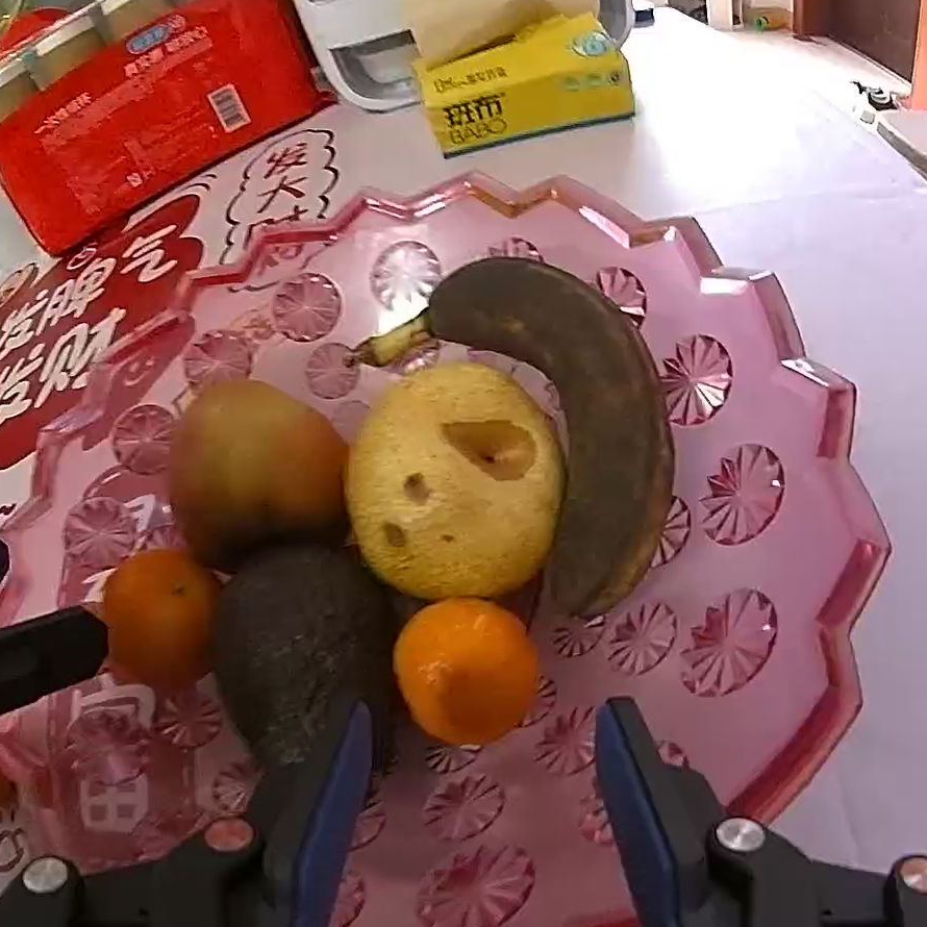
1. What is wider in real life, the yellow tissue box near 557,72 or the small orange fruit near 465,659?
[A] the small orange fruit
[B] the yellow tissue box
[B]
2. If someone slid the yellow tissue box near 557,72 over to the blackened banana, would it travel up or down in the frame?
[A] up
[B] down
[B]
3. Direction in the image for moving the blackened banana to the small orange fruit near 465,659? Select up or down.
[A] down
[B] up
[A]
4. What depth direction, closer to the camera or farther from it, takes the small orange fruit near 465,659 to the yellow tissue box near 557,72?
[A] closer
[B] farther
[B]
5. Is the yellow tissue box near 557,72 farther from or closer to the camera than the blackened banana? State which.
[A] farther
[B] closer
[A]
